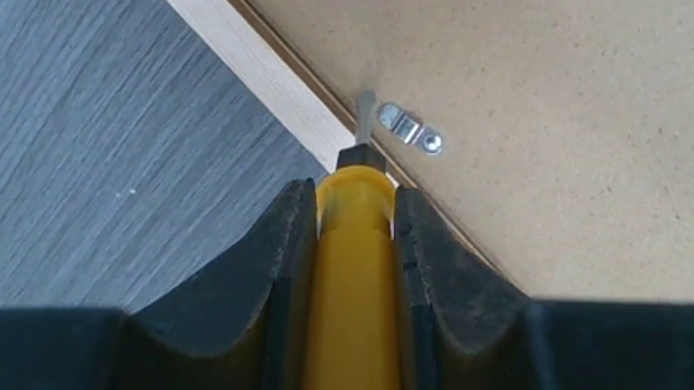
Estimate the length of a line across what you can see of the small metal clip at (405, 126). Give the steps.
True span ≈ 2.3 cm
Edge pixels: (378, 110), (441, 148)
Span in pixels = √((441 − 378)² + (148 − 110)²) = 74 px
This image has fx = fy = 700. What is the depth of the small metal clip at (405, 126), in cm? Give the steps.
Depth = focal length × true span ÷ span in pixels = 700 × 2.3 ÷ 74 = 21.8 cm
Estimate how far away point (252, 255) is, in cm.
10.1
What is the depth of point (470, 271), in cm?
9.5
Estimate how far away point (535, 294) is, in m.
0.226
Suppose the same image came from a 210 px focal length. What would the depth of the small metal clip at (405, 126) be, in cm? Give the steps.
Depth = focal length × true span ÷ span in pixels = 210 × 2.3 ÷ 74 = 6.5 cm
